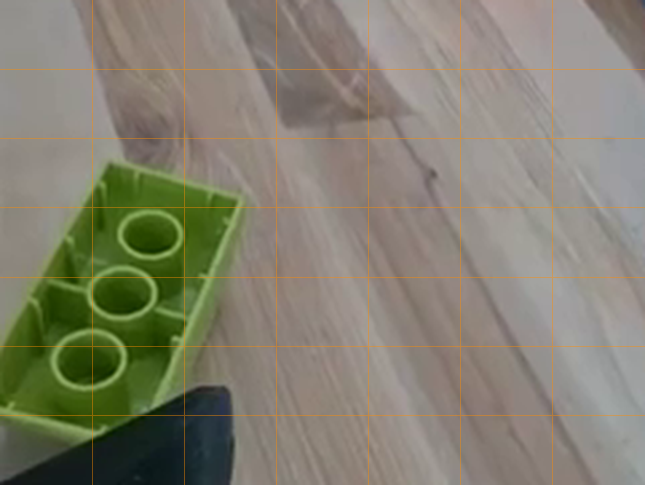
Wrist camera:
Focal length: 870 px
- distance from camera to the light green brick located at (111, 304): 18.7 cm
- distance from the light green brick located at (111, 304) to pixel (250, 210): 5.3 cm
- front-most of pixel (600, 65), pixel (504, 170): Pixel (504, 170)
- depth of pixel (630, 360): 21.5 cm
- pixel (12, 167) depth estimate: 22.6 cm
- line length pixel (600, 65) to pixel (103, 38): 16.0 cm
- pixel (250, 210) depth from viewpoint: 22.9 cm
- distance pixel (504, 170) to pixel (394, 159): 3.3 cm
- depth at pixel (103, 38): 26.1 cm
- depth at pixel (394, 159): 24.9 cm
